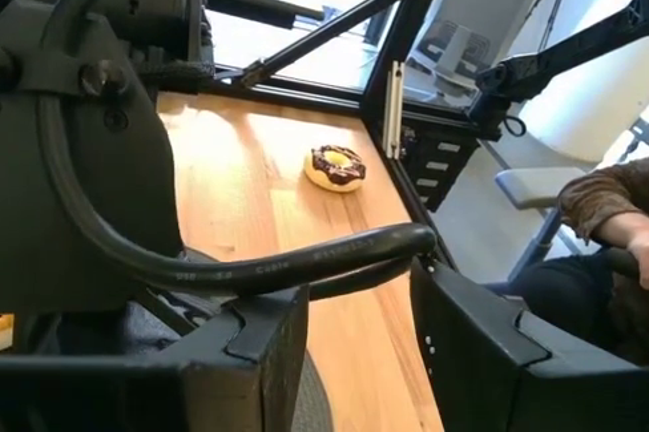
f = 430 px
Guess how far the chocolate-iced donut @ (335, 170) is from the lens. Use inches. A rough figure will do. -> Approx. 22 in
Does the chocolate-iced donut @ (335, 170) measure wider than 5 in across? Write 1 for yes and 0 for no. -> 0
